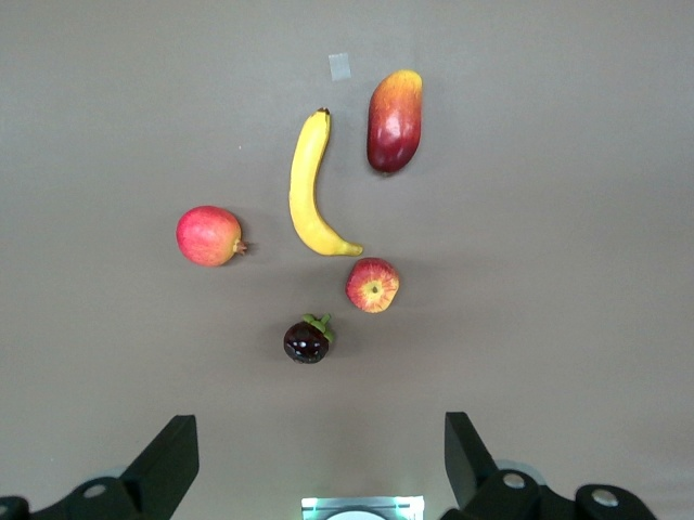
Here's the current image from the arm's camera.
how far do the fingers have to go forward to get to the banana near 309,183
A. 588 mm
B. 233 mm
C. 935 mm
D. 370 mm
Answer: D
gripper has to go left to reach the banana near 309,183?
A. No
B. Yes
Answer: B
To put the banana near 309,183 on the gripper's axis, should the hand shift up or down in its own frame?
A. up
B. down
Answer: A
